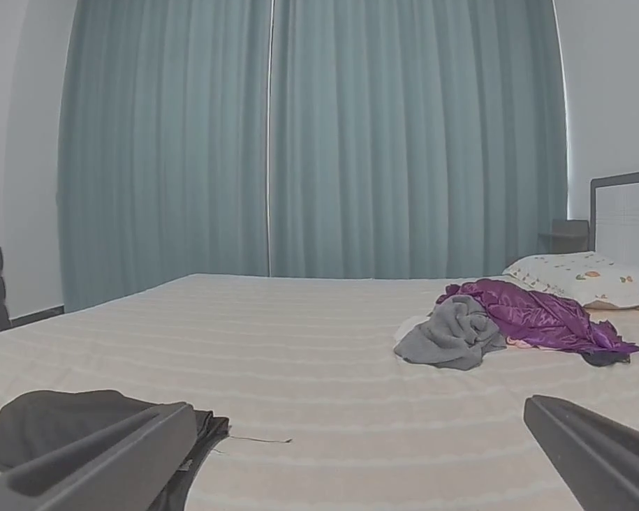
Please tell me the depth of the spot at pixel x=207, y=333 as seen from the camera.
Options: 0.90 m | 1.51 m
-> 0.90 m
depth of the spot at pixel x=154, y=269
Options: 1.54 m | 2.18 m
-> 2.18 m
How far is the spot at pixel x=47, y=294 away from the spot at pixel x=162, y=377?
Options: 1.22 m | 2.22 m | 0.37 m | 0.68 m
-> 2.22 m
What's the z-distance of the spot at pixel x=162, y=377 from the camera?
Options: 1.32 m | 2.76 m | 0.63 m
-> 0.63 m
How far does the camera sit from the spot at pixel x=357, y=308?
Options: 0.29 m | 0.14 m | 0.57 m | 1.14 m
-> 1.14 m
Now find how far the spot at pixel x=318, y=384 is from the spot at pixel x=357, y=308.
Options: 0.32 m | 0.54 m
-> 0.54 m
Tell me the distance between the camera and the spot at pixel x=101, y=224.
Options: 1.52 m | 2.21 m
-> 2.21 m
